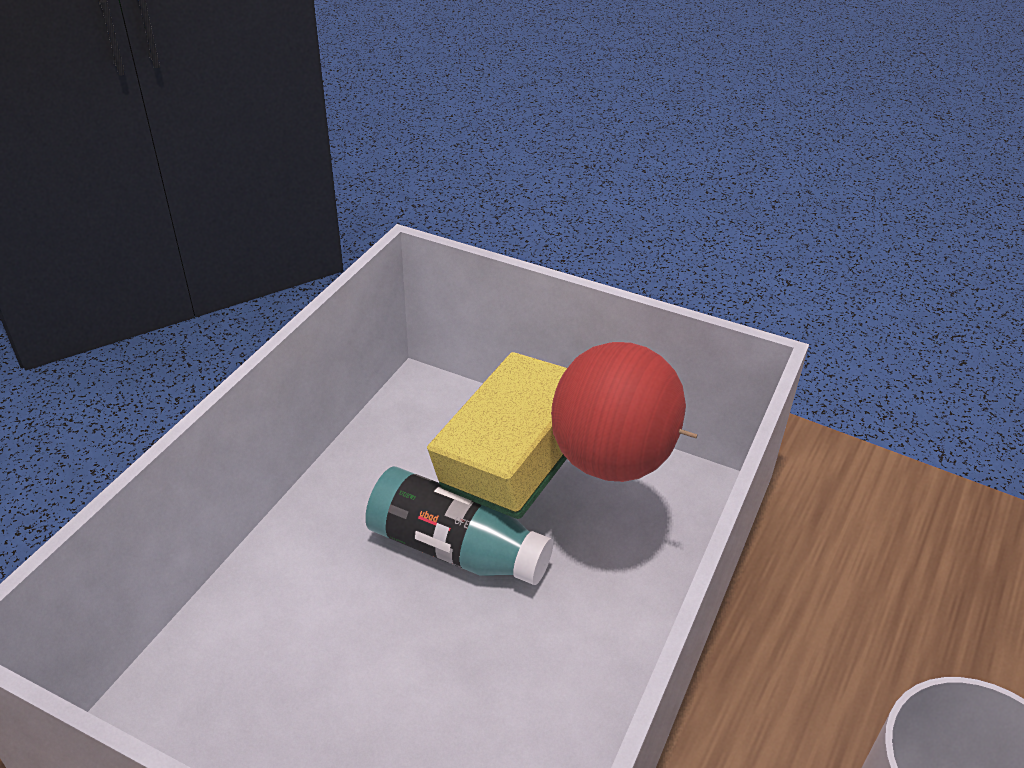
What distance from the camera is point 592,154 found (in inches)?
104.26

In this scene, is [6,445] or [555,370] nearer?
[555,370]

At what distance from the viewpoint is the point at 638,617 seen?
0.596m

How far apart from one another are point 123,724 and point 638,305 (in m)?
0.395

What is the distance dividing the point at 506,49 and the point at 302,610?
2.853m

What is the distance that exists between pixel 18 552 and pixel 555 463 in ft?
4.289

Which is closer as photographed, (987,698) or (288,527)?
(987,698)

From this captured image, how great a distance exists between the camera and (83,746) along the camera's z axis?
1.375ft

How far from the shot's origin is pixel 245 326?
2049 millimetres

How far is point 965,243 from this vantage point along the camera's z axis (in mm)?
2352

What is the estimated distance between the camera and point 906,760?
1.704ft

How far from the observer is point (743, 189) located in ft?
8.280

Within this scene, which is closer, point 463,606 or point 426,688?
point 426,688

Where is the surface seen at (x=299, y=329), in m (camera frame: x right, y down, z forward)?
(-0.134, -0.034, 0.618)

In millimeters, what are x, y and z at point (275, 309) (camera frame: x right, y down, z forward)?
(-506, -159, 2095)

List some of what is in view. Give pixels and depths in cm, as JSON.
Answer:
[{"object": "bottle", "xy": [454, 528], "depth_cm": 59.5}]

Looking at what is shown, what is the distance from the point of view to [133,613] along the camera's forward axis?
0.552m

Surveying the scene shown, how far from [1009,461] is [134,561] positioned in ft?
5.528
